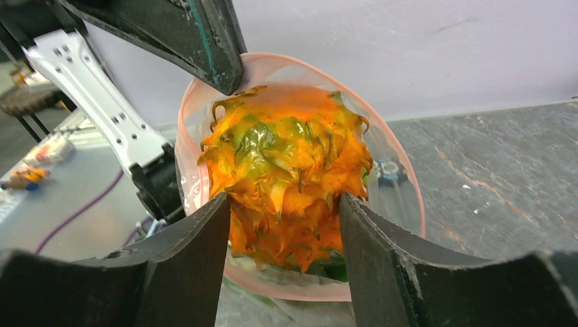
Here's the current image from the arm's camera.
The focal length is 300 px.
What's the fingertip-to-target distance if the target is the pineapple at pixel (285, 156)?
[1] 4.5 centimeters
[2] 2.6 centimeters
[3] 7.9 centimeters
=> [2]
